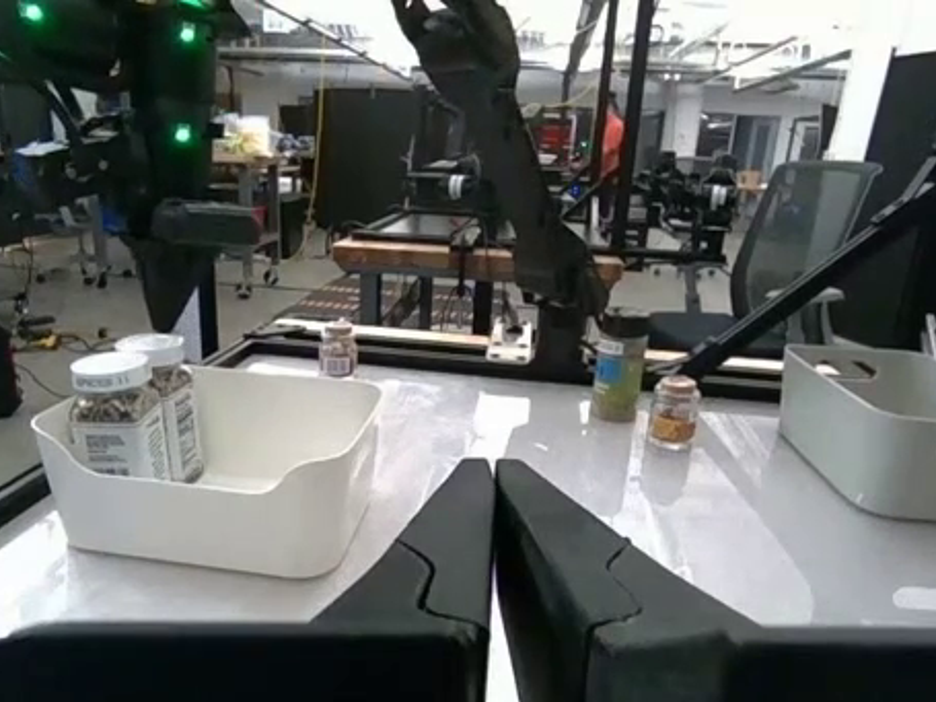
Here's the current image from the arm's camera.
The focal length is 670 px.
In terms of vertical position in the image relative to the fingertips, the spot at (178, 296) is further up.
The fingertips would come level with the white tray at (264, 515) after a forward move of 222 mm.
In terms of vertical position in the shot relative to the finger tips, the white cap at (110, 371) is further up.
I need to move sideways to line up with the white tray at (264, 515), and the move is 106 mm left.
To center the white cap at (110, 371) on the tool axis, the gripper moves 198 mm left and 72 mm down.
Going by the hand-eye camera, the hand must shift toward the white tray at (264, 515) down.
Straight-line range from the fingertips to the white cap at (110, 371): 335 mm.
